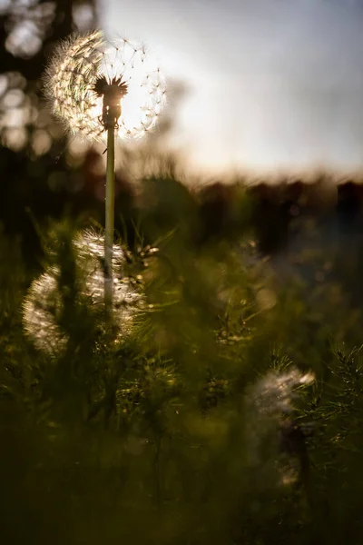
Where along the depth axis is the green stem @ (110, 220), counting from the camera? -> 39.9 cm
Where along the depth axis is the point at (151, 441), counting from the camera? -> 38.6 cm
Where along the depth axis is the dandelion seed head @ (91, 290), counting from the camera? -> 39.3 cm
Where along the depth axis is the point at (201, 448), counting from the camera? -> 38.3 cm
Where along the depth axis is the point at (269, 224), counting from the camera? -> 51.0 cm
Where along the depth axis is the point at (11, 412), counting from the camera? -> 38.1 cm
